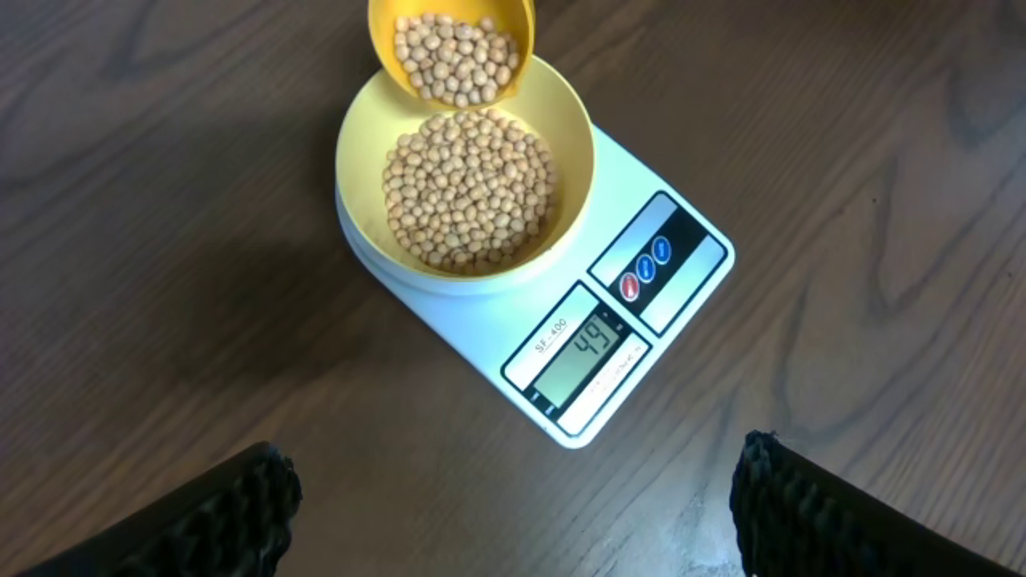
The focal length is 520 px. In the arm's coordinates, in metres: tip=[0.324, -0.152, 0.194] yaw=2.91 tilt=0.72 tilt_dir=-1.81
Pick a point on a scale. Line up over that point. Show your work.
Scale: at (618, 183)
Going straight down, the gripper lands at: (510, 444)
Error right in the image ≈ 0.059 m
Error up in the image ≈ 0.149 m
Image right, in the arm's axes = (cos(yaw), sin(yaw)) = (cos(2.91), sin(2.91)) = (-0.973, 0.230)
Image up, in the arm's axes = (-sin(yaw), cos(yaw)) = (-0.230, -0.973)
Move = error right · image right + error up · image up = 0.059 · (-0.973, 0.230) + 0.149 · (-0.230, -0.973) = (-0.092, -0.131) m
Target = tip + move = (0.324, -0.152) + (-0.092, -0.131) = (0.232, -0.283) m
Length of the move = √((-0.092)² + (-0.131)²) = 0.160 m
Lined up to begin with (within 0.02 m)? 0.160 ≥ 0.02, so no
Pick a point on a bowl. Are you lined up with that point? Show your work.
Bowl: at (361, 161)
Going straight down, the gripper lands at: (510, 444)
Error right in the image ≈ -0.076 m
Error up in the image ≈ 0.134 m
Image right, in the arm's axes = (cos(yaw), sin(yaw)) = (cos(2.91), sin(2.91)) = (-0.973, 0.230)
Image up, in the arm's axes = (-sin(yaw), cos(yaw)) = (-0.230, -0.973)
Move = error right · image right + error up · image up = -0.076 · (-0.973, 0.230) + 0.134 · (-0.230, -0.973) = (0.043, -0.148) m
Target = tip + move = (0.324, -0.152) + (0.043, -0.148) = (0.367, -0.300) m
Length of the move = √(0.043² + (-0.148)²) = 0.154 m
Lined up (within 0.02 m)? 0.154 ≥ 0.02, so no
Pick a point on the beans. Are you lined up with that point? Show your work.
Beans: at (465, 191)
Going straight down, the gripper lands at: (510, 444)
Error right in the image ≈ -0.026 m
Error up in the image ≈ 0.127 m
Image right, in the arm's axes = (cos(yaw), sin(yaw)) = (cos(2.91), sin(2.91)) = (-0.973, 0.230)
Image up, in the arm's axes = (-sin(yaw), cos(yaw)) = (-0.230, -0.973)
Move = error right · image right + error up · image up = -0.026 · (-0.973, 0.230) + 0.127 · (-0.230, -0.973) = (-0.004, -0.130) m
Target = tip + move = (0.324, -0.152) + (-0.004, -0.130) = (0.320, -0.282) m
Length of the move = √((-0.004)² + (-0.130)²) = 0.130 m
Lined up (within 0.02 m)? 0.130 ≥ 0.02, so no
